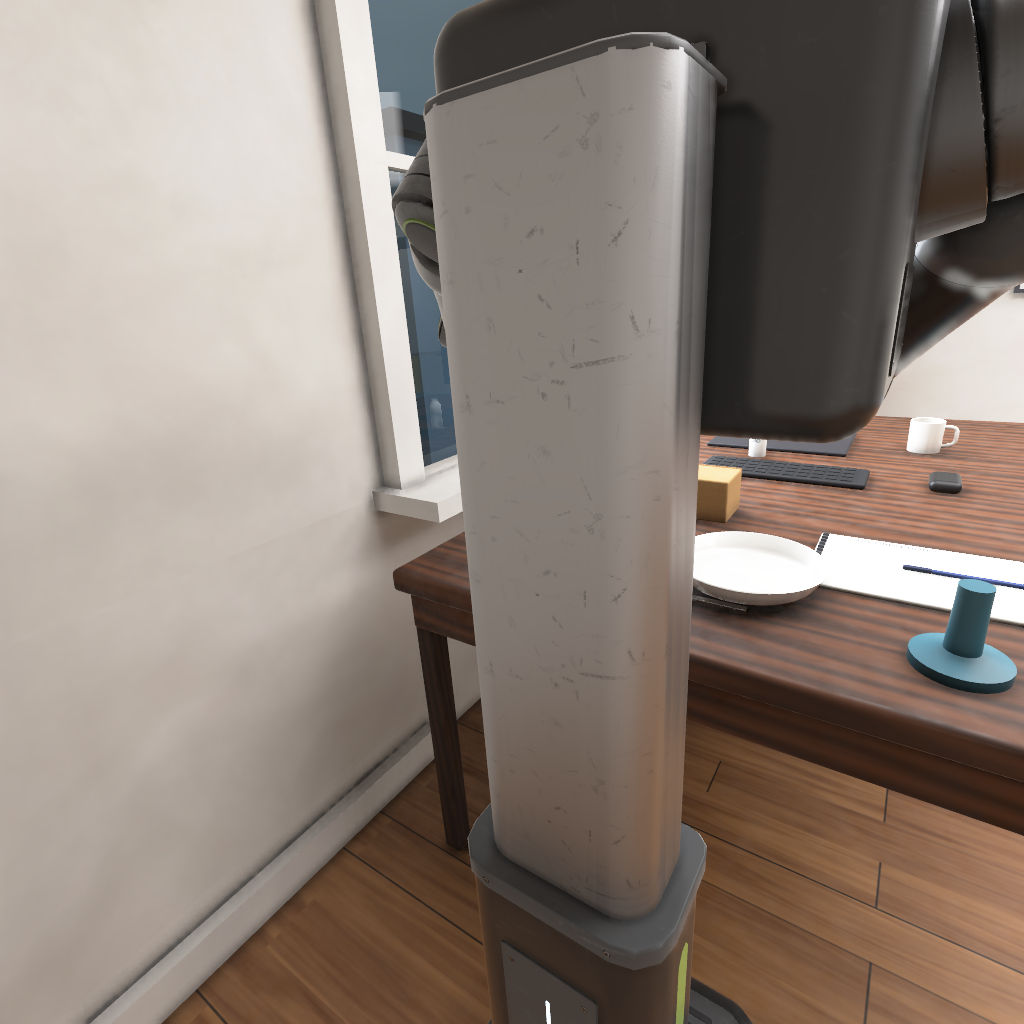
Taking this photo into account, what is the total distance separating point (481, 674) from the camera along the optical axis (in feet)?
1.26

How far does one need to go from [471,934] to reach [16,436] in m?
1.30

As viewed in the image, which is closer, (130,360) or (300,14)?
(130,360)

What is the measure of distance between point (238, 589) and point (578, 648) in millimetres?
1076

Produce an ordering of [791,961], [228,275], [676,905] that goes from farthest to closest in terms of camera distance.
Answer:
[791,961], [228,275], [676,905]

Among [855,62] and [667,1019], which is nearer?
[855,62]

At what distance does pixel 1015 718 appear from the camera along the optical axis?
70.4 centimetres

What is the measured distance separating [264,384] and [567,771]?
107.7 centimetres

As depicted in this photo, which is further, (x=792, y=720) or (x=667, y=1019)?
(x=792, y=720)

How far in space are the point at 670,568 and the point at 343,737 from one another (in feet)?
4.71

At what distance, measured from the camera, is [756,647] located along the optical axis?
874mm

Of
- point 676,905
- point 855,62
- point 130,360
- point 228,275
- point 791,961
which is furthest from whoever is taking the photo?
point 791,961

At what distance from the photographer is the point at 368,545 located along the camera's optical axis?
1.49 meters

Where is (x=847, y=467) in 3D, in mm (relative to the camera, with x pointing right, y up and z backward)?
(925, 123, -1596)

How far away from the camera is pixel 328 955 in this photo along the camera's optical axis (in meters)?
1.25

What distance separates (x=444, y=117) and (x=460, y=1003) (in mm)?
1461

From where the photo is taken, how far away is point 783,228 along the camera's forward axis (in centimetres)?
29.5

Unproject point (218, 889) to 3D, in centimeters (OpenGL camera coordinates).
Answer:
(-64.6, -83.0, -127.3)

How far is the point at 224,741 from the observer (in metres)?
1.23

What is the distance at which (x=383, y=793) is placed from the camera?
5.265ft

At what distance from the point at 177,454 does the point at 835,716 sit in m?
1.15

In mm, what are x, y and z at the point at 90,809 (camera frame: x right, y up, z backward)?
(-752, -531, -1032)

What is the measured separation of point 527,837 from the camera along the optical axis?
15.95 inches
